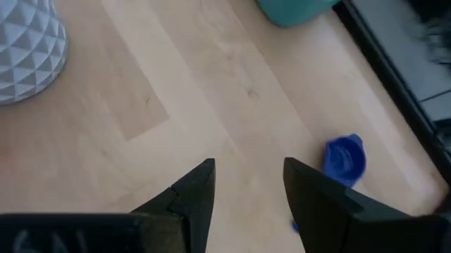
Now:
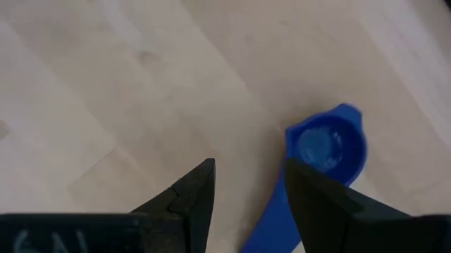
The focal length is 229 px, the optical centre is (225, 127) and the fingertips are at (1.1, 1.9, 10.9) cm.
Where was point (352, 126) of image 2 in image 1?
[358, 147]
